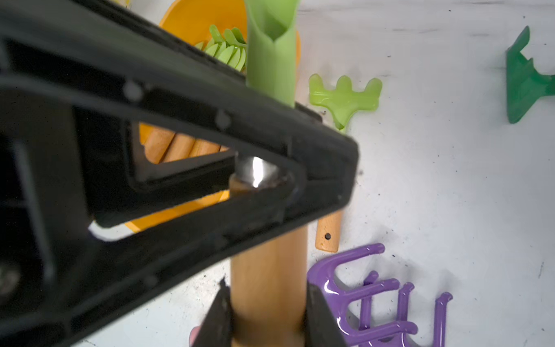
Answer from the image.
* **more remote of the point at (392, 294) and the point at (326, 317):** point at (392, 294)
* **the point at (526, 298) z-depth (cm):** 25
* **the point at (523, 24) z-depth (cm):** 28
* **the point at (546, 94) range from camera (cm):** 26
